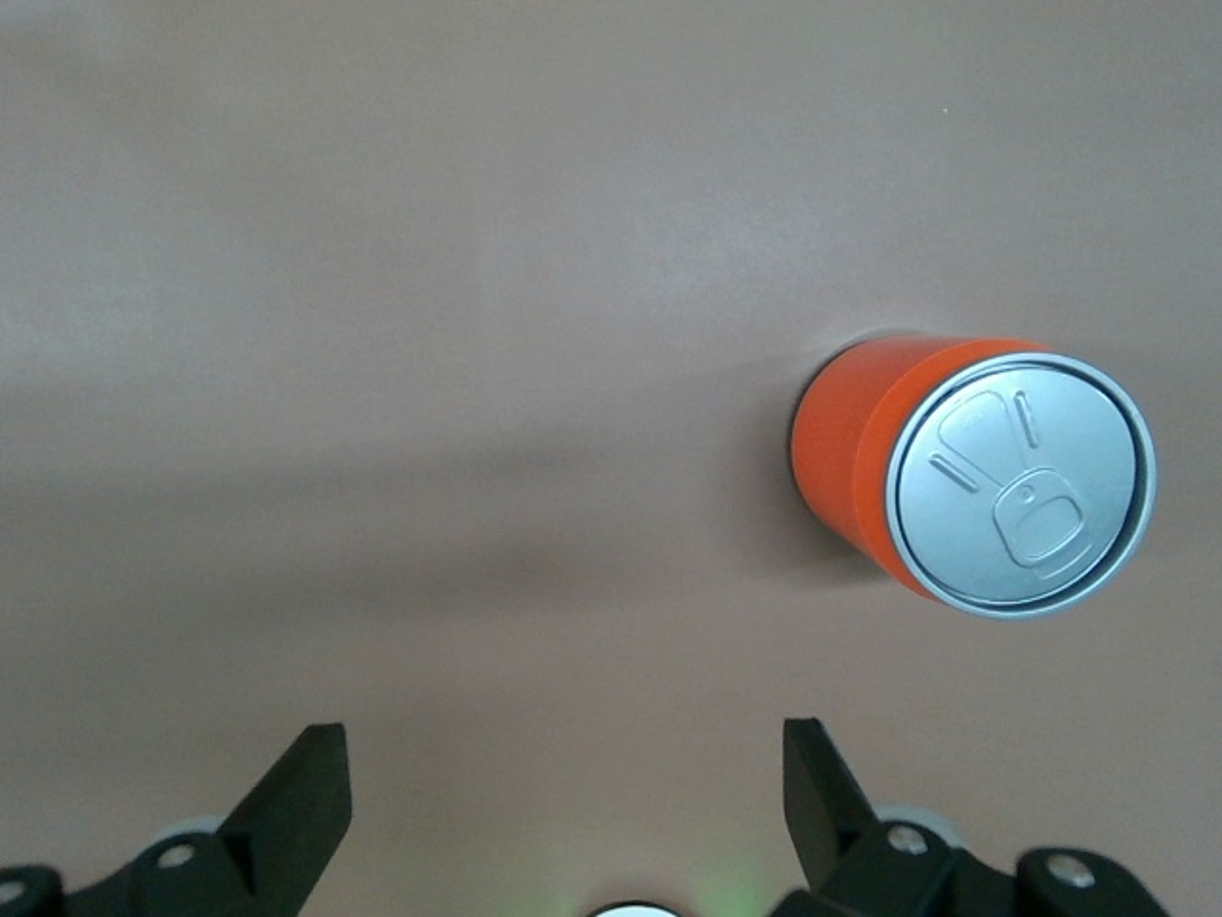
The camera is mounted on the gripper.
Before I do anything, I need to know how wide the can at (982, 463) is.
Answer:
around 0.164 meters
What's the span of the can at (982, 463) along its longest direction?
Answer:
around 0.248 meters
